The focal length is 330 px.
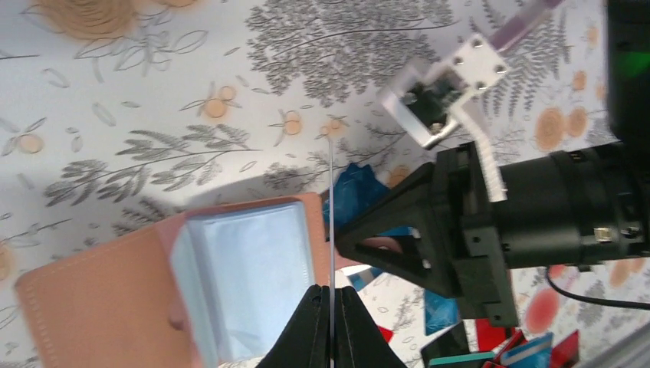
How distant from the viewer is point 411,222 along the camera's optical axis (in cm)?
17.9

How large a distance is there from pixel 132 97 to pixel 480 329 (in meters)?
0.349

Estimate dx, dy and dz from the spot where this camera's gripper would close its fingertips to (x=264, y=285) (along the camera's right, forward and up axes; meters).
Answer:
(-0.040, 0.107, -0.028)

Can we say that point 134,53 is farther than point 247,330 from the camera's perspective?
No

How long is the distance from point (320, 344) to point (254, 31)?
0.177 m

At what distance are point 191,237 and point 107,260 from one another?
0.041 metres

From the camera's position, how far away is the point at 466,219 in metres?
0.144

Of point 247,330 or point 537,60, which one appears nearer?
point 247,330

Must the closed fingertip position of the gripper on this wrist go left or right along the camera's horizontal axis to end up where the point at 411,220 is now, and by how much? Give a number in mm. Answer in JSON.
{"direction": "right", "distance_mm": 44}

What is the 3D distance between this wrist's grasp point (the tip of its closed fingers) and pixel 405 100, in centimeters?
10.2

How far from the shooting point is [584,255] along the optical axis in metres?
0.152

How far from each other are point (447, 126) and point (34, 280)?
0.194 meters

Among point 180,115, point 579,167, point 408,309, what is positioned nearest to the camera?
point 579,167

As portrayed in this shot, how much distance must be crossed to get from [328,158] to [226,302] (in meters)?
0.110

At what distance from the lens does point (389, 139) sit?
0.241 meters

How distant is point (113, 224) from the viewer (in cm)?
18.0

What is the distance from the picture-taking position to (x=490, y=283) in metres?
0.149

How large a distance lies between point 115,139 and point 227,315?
117 millimetres

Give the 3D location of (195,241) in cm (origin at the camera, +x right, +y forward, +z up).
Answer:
(-7.4, 18.7, -3.3)

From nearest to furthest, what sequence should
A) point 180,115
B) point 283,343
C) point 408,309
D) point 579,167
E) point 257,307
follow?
point 283,343, point 579,167, point 180,115, point 257,307, point 408,309

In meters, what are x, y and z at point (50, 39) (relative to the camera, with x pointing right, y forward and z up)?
(-0.130, 0.155, 0.068)

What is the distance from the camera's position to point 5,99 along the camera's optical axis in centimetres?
15.3

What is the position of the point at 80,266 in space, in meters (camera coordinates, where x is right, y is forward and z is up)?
(-0.116, 0.155, -0.039)

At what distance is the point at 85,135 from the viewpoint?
0.549 feet

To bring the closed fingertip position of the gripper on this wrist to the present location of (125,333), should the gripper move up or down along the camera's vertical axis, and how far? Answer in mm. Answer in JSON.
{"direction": "down", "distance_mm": 44}

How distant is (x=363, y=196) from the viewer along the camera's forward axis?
24.0 cm

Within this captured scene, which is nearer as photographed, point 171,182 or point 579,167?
point 579,167
